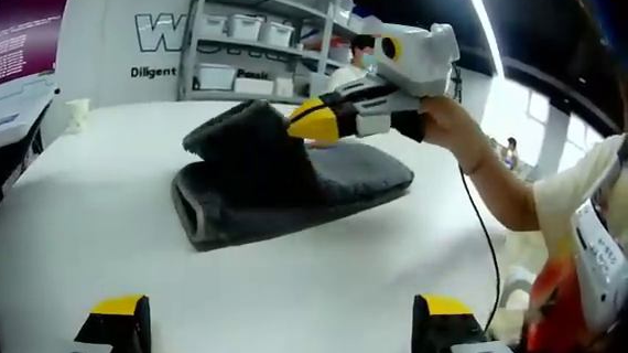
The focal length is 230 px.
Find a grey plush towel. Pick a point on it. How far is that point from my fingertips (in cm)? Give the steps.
Where the fingertips would meet: pixel (275, 286), depth: about 12.4 cm
Grey plush towel: pixel (259, 185), depth: about 24.2 cm
Ahead = object depth - fingertip depth = 24.2 - 12.4 = 11.8 cm
Right of the fingertips: about -1.9 cm
Down from the fingertips: about -6.2 cm
Total distance = sqrt(ahead^2 + right^2 + down^2) = sqrt(11.8^2 + (-1.9)^2 + (-6.2)^2) = 13.5 cm
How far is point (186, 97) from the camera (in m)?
1.944
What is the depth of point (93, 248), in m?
0.148
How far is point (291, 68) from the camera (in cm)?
295.2
